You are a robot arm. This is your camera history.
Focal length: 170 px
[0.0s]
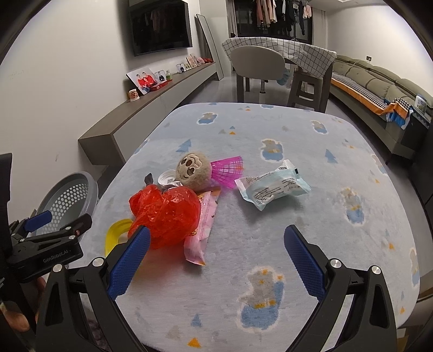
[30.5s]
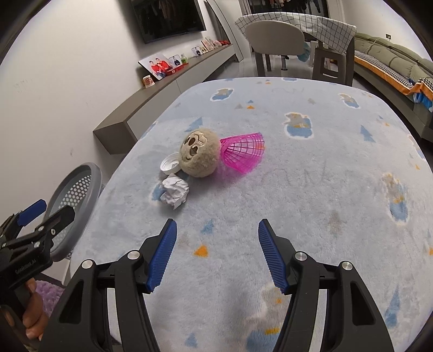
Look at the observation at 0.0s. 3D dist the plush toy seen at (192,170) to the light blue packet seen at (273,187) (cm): 12.7
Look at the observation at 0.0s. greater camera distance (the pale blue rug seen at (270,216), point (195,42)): point (195,42)
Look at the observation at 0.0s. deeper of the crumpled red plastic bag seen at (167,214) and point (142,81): point (142,81)
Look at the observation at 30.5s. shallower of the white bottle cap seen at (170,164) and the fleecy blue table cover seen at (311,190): fleecy blue table cover
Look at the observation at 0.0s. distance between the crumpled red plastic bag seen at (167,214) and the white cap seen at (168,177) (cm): 17.1
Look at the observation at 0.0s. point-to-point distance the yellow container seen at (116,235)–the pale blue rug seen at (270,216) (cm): 24.5
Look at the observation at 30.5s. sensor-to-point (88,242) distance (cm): 20.4
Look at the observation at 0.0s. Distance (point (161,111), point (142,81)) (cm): 36.3
